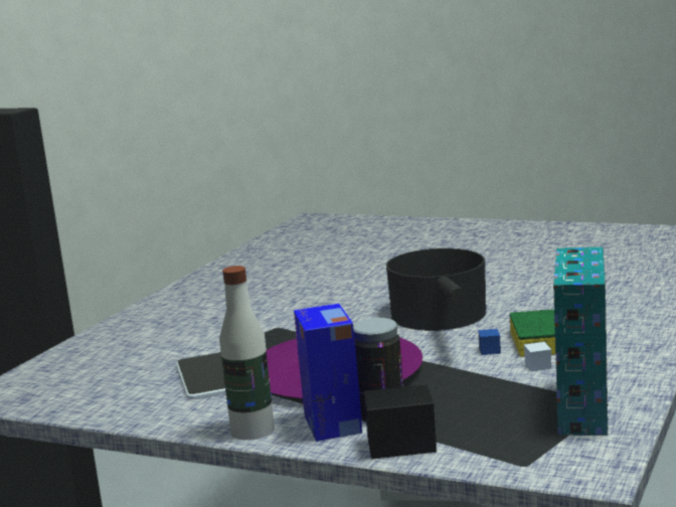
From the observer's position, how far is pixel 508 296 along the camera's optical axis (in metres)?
1.932

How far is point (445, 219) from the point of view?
2.494 m

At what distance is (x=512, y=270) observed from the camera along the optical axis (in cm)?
208.0

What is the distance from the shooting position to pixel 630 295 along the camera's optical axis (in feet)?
6.170

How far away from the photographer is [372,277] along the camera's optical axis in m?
2.114

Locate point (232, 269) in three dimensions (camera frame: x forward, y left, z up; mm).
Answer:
(1421, 137, -20)

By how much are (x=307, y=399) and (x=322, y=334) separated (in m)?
0.114

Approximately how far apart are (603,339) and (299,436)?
423mm

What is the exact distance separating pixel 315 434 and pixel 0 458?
5.246ft

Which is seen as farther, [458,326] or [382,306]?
[382,306]

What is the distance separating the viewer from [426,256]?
1928 mm

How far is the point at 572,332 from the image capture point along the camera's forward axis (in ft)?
4.398

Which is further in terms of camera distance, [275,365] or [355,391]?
[275,365]

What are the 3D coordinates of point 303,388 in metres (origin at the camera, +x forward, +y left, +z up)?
(1.482, 0.047, -0.185)

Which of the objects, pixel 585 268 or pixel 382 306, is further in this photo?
pixel 382 306

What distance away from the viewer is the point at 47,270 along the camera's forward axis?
2.566 meters

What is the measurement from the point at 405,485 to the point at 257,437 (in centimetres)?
23.2
